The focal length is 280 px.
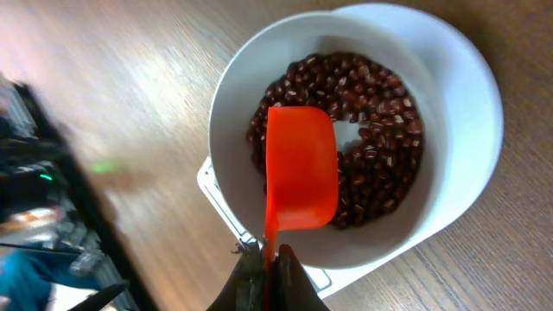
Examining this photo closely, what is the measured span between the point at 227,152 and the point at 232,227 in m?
0.118

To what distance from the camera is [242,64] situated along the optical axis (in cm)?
14.8

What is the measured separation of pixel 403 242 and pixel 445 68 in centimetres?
8.7

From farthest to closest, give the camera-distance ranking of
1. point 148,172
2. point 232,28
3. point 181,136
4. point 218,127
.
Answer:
1. point 148,172
2. point 181,136
3. point 232,28
4. point 218,127

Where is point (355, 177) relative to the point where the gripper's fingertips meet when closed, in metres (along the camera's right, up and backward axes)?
(0.045, 0.022, -0.061)

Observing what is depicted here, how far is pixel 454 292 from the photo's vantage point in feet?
0.608

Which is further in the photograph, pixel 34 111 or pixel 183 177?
pixel 34 111

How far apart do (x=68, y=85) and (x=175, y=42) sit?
244mm

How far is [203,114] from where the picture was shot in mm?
281

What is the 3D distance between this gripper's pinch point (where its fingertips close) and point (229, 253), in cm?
21.2

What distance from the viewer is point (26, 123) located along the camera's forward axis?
1.532ft

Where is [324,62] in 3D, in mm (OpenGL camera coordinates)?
(28, 52, -158)

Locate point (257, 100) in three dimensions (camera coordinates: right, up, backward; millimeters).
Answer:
(-10, 34, -175)

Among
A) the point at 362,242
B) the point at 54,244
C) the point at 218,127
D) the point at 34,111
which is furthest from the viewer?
the point at 34,111

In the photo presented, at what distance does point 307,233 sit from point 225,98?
0.090 metres

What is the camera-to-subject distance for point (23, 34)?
46.8cm

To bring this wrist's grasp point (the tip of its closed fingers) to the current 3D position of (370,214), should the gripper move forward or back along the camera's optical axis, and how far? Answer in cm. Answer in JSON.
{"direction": "forward", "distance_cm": 5.8}

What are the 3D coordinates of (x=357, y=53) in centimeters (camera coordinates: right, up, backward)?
(4.4, 5.3, -14.7)

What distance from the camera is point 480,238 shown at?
0.173 metres

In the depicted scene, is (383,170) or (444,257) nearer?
(383,170)

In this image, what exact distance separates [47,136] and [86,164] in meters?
0.118

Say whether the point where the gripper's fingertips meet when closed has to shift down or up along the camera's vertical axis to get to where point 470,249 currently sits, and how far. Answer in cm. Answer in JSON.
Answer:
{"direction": "down", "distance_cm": 2.5}

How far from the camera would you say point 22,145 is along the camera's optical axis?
0.527 ft

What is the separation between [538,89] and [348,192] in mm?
115

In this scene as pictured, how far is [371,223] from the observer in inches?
5.93

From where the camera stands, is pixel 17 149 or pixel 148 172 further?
pixel 148 172

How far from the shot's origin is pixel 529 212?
0.523ft
